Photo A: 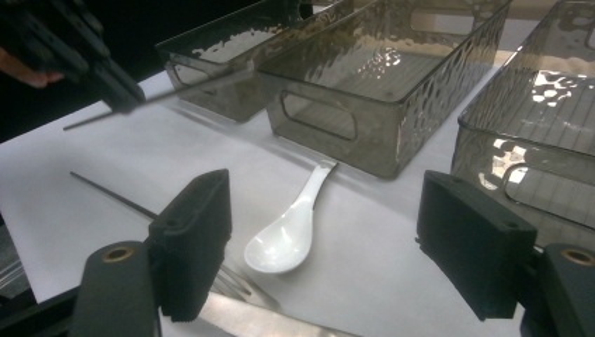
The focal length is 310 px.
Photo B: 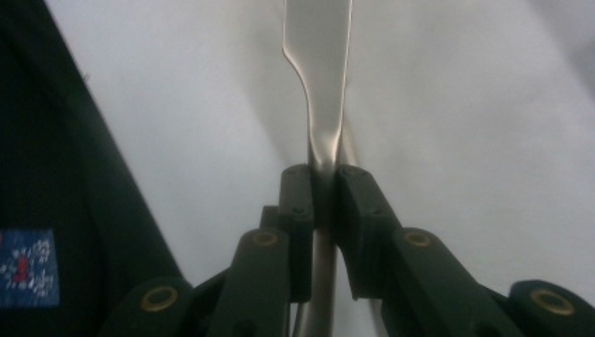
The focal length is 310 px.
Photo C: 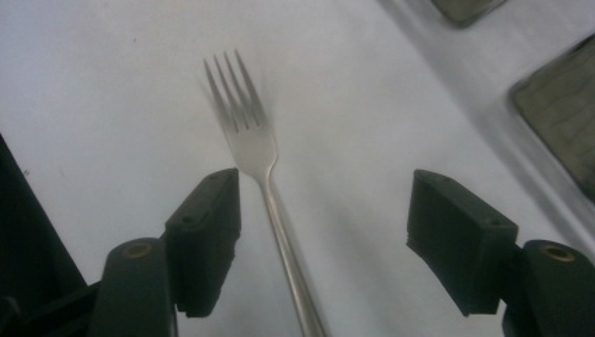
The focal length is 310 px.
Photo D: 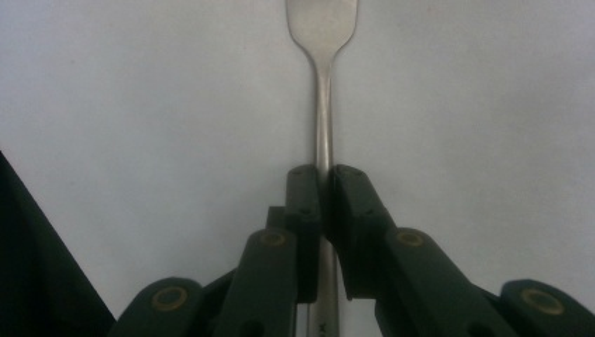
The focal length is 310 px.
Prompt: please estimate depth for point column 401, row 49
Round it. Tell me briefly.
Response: 11 cm from the camera.

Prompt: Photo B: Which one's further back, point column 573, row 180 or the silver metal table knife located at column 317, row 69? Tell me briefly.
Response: I'd go with point column 573, row 180.

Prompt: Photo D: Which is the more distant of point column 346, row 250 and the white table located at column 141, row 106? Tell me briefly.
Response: The white table located at column 141, row 106 is the farther one.

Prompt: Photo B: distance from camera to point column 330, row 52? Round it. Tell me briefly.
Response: It's 9 cm away.

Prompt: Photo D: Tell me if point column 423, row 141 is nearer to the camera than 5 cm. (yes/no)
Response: no

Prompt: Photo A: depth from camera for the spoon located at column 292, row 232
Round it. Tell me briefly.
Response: Roughly 23 cm.

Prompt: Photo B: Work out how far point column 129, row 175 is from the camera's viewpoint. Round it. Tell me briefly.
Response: Maybe 16 cm.

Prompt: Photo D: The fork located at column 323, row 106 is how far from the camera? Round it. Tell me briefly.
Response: Looks like 11 cm.

